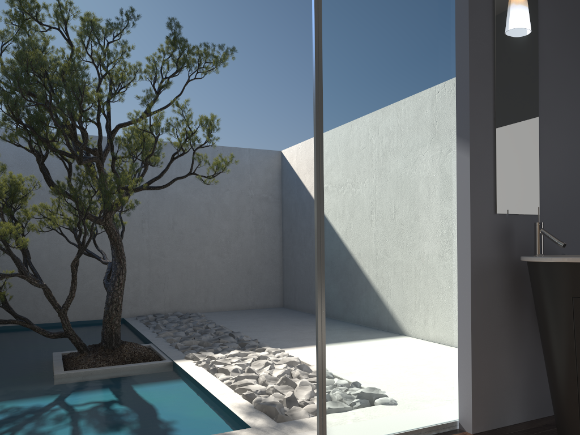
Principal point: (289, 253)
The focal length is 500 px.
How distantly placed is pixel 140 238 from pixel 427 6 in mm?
6001

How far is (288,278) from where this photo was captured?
8654 millimetres

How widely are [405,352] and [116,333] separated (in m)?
3.09

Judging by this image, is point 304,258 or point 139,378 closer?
point 139,378

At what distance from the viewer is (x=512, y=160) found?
9.38 feet

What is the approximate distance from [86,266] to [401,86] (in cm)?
607

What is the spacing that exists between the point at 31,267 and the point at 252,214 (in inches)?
172

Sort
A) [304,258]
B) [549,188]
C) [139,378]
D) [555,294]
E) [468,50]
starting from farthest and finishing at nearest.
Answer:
[304,258]
[139,378]
[549,188]
[468,50]
[555,294]

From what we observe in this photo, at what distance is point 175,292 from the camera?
801 centimetres

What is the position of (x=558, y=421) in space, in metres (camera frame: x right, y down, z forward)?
(1.37, 0.85, 2.55)

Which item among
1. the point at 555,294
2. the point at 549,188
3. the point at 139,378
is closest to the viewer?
the point at 555,294

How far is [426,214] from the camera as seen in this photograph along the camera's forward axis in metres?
2.75

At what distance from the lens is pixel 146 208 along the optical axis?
7810 mm

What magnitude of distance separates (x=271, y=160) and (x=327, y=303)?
21.5 feet

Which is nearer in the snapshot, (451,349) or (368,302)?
(368,302)

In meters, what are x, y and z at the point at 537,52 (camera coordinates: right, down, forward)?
(1.46, -1.18, 2.95)

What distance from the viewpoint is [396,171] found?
2655 millimetres

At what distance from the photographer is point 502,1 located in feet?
9.24

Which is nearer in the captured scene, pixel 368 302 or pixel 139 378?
pixel 368 302

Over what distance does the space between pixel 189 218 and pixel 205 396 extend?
190 inches

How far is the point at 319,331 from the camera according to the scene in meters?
2.44

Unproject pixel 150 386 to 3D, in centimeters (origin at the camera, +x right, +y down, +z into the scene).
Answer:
(-111, 105, 399)

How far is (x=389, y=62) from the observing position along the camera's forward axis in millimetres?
2633
